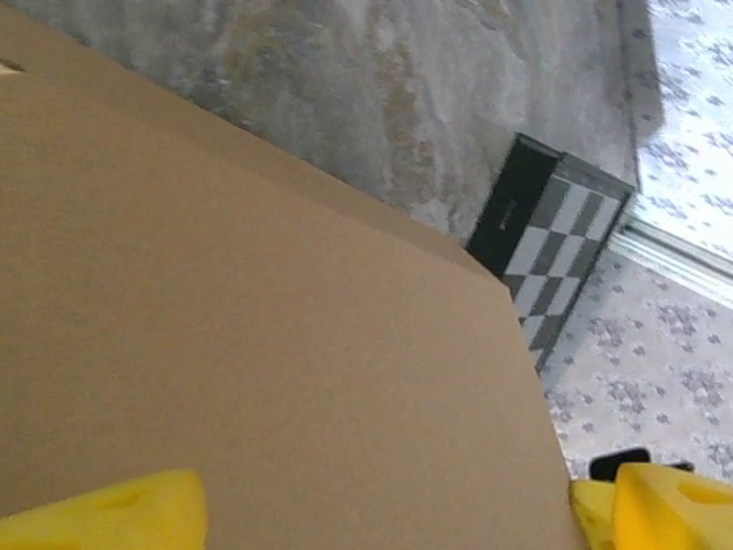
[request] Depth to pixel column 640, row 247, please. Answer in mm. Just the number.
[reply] 801
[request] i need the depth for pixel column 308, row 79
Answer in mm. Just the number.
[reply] 298
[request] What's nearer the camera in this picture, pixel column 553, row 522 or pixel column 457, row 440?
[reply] pixel column 457, row 440
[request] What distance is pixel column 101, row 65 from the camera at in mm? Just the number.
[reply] 217
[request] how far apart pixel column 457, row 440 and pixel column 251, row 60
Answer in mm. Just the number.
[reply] 181
